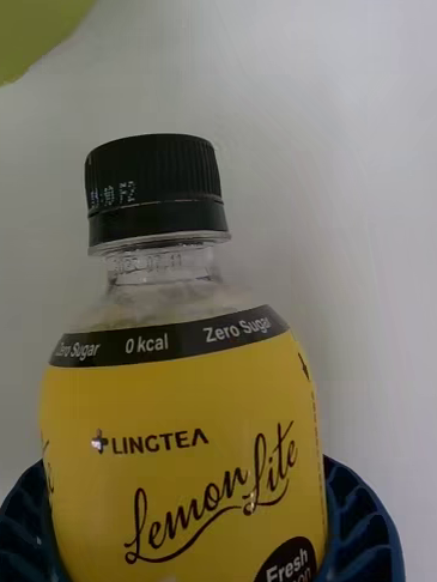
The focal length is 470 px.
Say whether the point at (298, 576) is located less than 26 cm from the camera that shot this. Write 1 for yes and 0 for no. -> 1
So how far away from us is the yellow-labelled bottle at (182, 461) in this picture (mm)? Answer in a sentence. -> The yellow-labelled bottle at (182, 461) has a depth from the camera of 96 mm.
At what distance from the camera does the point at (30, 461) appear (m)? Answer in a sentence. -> Looking through the camera, the point at (30, 461) is about 0.137 m away.
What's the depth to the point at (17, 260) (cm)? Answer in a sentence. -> From the viewpoint of this photo, the point at (17, 260) is 13.5 cm away.
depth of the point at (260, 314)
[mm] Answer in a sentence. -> The camera sees the point at (260, 314) at a depth of 117 mm.
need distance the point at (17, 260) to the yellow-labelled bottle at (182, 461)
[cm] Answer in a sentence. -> In the real scene, the point at (17, 260) and the yellow-labelled bottle at (182, 461) are separated by 7.9 cm, point to point.
